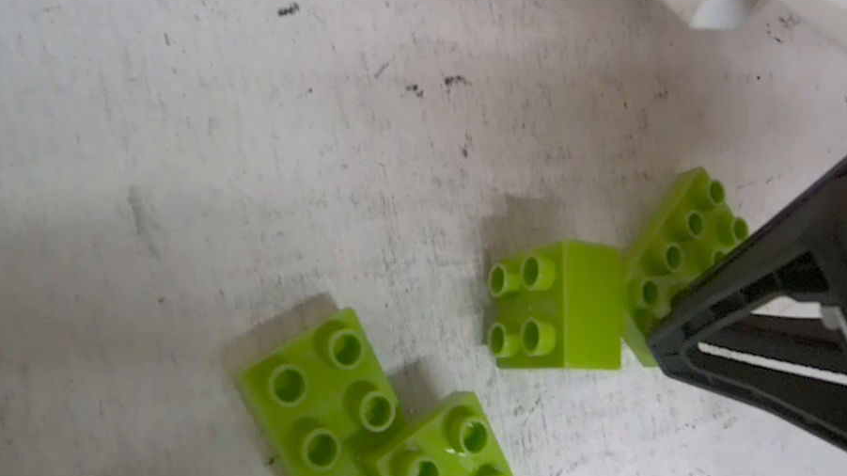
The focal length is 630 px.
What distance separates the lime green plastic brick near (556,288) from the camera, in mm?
The camera is 162 millimeters from the lime green plastic brick near (556,288).

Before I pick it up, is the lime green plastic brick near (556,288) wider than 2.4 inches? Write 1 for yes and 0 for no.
0

